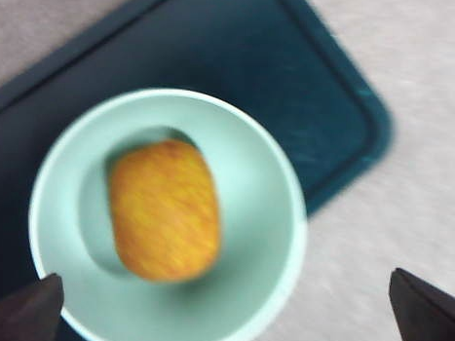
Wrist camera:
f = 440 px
In the real world, how wide is the yellow-brown fruit at 165,208?
5.2 centimeters
